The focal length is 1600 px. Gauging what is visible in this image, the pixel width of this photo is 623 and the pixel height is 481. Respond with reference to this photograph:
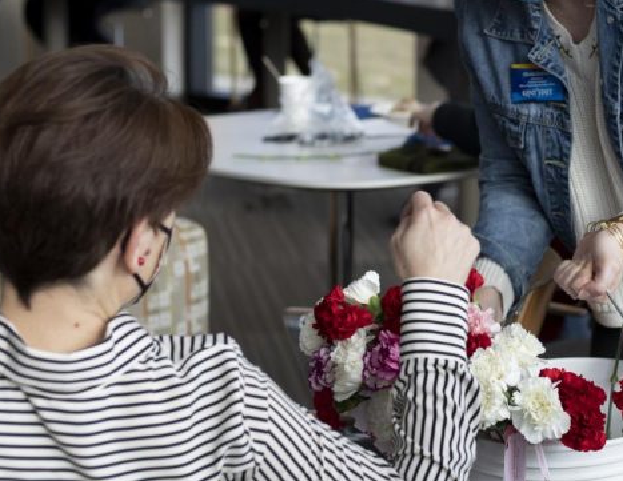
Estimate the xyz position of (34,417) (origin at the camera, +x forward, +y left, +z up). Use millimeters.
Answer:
(1353, 232, -148)

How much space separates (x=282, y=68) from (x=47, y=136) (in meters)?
5.43

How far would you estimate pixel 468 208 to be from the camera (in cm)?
386

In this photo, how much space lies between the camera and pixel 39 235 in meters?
1.35

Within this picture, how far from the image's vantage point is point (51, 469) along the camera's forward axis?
1.36 metres

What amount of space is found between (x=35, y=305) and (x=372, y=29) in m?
6.94

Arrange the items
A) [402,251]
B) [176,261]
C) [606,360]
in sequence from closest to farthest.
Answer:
1. [402,251]
2. [606,360]
3. [176,261]

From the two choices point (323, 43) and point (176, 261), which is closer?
point (176, 261)

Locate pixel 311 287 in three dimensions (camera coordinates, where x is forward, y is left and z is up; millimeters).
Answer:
(5120, 0, -149)

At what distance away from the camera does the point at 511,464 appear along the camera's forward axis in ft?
5.45

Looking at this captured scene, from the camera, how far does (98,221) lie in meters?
1.35

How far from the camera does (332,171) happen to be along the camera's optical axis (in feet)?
10.7

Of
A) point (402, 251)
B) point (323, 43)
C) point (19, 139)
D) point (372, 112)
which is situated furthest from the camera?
point (323, 43)

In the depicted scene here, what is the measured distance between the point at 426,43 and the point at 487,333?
5.59m

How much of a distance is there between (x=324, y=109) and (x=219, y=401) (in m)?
2.27

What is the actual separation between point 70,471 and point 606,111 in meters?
0.88

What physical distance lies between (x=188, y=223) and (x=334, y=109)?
24.2 inches

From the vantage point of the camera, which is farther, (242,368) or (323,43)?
(323,43)

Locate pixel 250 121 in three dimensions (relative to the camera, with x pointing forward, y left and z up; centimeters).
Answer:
(386, 15, 29)

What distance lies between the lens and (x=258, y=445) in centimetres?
141

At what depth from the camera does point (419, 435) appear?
1.48 meters

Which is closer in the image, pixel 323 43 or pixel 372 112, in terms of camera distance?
pixel 372 112

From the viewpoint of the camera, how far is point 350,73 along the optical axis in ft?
26.6
